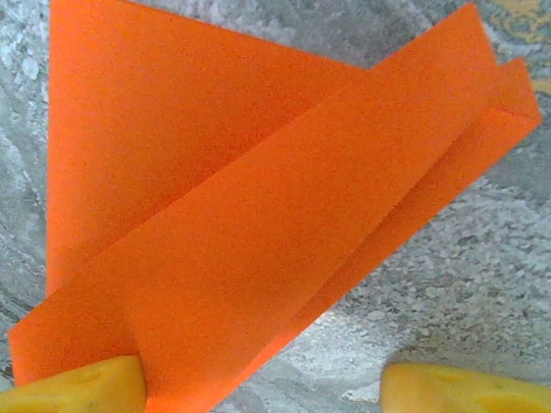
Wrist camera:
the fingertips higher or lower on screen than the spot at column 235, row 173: lower
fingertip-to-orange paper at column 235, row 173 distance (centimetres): 5
